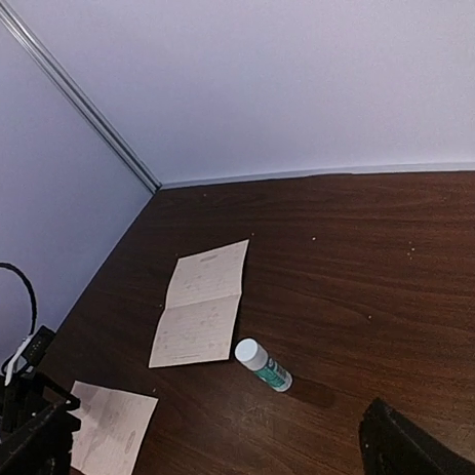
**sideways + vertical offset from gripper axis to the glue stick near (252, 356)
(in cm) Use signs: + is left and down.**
[-3.5, 12.6]

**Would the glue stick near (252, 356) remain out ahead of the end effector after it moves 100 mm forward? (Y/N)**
Y

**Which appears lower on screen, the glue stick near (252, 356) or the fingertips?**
the fingertips

